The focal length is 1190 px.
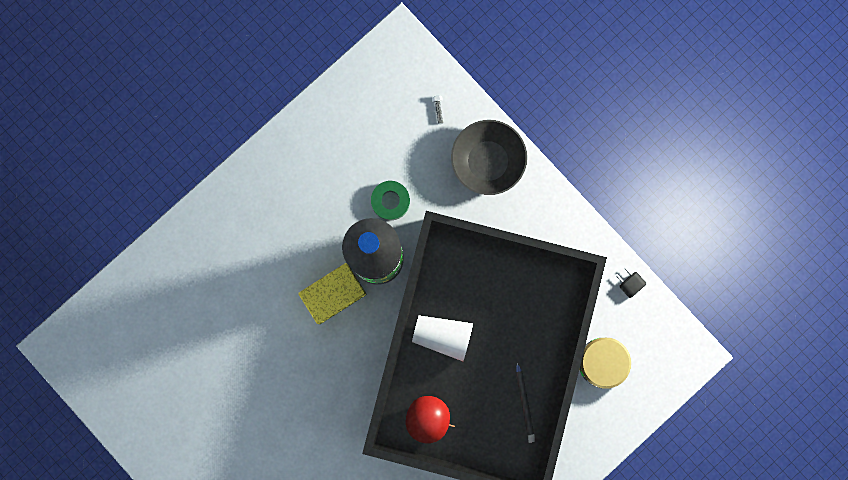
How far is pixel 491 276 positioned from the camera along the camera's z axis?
202.4 centimetres

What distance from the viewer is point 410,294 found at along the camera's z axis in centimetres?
190.5

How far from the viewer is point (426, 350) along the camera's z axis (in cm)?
201.3

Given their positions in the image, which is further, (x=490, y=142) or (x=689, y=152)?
(x=689, y=152)

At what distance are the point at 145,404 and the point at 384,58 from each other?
28.22 inches

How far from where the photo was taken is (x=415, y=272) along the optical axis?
190.8cm

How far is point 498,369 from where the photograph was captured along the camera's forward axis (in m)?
2.01

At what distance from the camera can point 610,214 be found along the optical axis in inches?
113.15

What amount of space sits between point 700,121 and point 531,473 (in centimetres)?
123.0

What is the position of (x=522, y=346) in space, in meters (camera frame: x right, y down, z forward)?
(0.166, 0.180, 2.013)

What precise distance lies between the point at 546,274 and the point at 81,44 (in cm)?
147.8

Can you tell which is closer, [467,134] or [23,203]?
[467,134]

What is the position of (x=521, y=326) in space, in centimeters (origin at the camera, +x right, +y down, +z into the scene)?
(16.5, 14.6, 201.6)

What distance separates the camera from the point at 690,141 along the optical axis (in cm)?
288.9

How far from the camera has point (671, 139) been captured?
2.89 metres

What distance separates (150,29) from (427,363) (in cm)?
134.6
